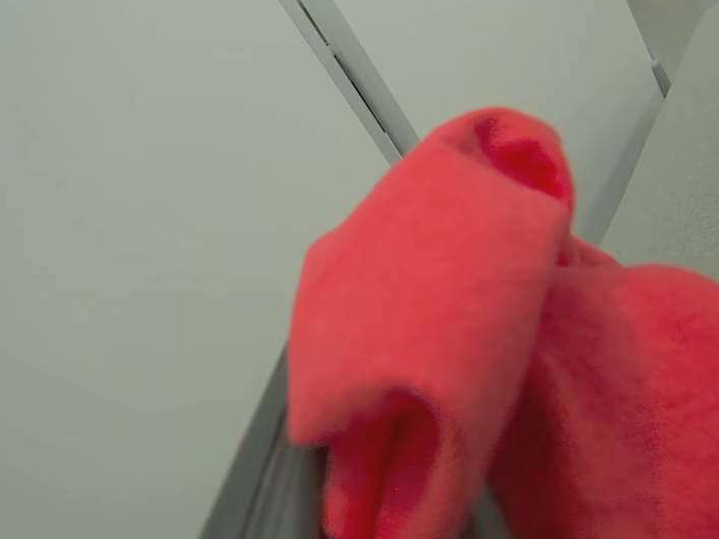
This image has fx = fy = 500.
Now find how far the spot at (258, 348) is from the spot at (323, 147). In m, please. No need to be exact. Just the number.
0.29
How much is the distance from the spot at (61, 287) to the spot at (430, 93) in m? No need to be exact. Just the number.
0.62
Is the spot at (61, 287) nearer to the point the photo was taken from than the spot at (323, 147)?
yep
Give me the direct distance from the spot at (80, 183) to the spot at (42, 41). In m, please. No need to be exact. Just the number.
0.14
